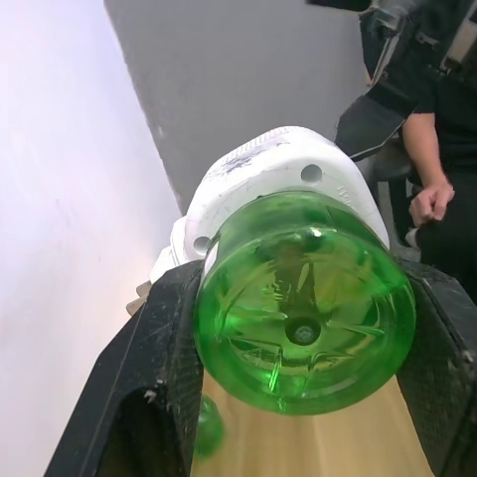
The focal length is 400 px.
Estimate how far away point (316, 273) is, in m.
0.074
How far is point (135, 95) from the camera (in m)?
0.696
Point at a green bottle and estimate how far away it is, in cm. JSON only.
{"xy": [305, 317], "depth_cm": 7.7}
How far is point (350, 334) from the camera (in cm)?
7.7
